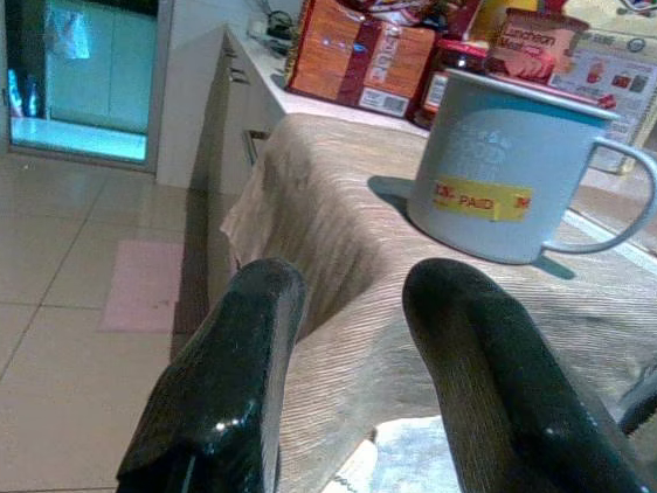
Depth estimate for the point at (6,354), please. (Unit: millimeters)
1103
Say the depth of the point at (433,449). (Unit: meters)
0.267
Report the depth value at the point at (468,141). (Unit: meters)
0.229
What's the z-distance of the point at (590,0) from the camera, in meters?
0.632
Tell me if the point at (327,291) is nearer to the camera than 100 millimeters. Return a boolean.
False
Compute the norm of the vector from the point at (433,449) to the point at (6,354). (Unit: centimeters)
117.1
